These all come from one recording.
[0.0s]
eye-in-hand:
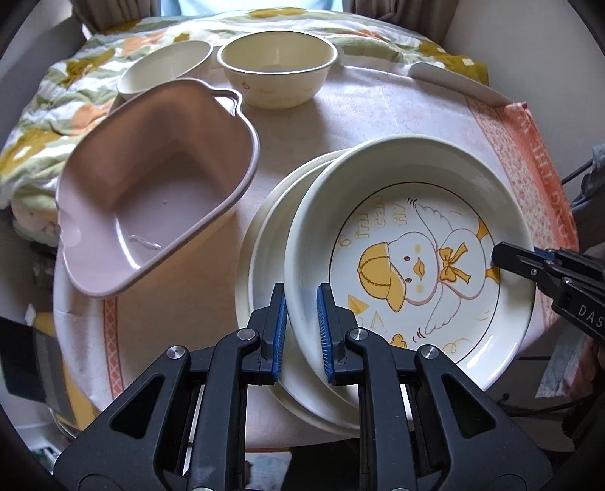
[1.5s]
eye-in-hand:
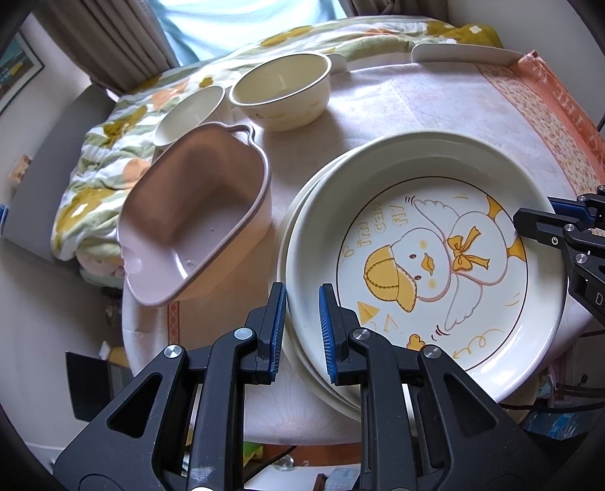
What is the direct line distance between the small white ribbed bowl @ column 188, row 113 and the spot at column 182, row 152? ~11.8 centimeters
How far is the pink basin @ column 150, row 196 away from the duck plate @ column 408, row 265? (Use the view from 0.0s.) I'd say 19.7 centimeters.
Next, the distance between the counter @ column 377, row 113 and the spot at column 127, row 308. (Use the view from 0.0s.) About 28.5 centimeters, straight-line.
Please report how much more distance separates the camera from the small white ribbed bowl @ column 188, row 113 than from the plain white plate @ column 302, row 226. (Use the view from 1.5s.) Looks like 15.2 centimeters.
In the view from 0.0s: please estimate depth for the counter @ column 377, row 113 Looks like 21.0 centimeters.
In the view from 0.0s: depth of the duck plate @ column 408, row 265 About 12.3 centimeters.
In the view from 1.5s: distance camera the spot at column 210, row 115 20.8 centimeters, roughly.
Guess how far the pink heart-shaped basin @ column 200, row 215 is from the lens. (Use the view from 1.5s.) Roughly 22.0 centimeters.
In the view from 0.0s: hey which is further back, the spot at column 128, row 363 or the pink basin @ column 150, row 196 The pink basin @ column 150, row 196 is more distant.
